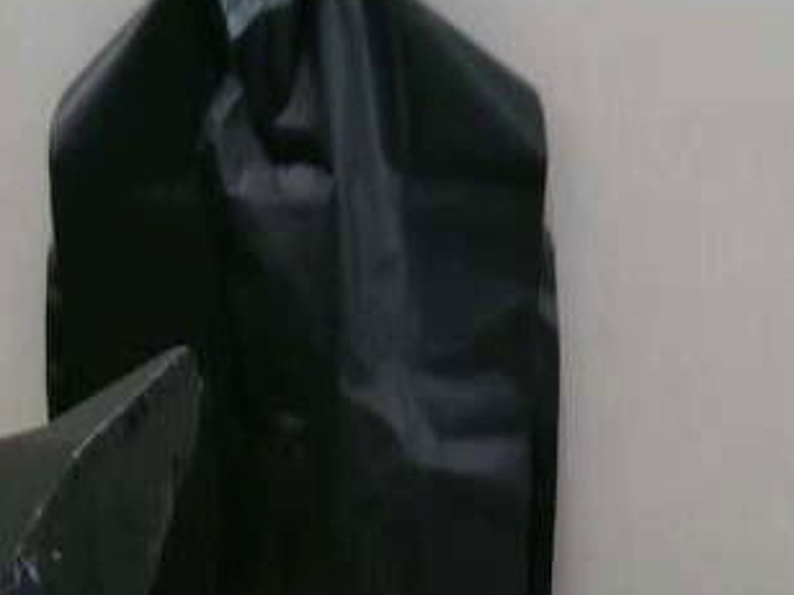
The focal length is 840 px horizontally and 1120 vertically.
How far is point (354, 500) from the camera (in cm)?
43.0
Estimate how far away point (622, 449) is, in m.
0.501
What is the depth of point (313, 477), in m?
0.434
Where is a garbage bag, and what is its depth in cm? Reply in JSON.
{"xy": [300, 168], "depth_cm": 42.5}
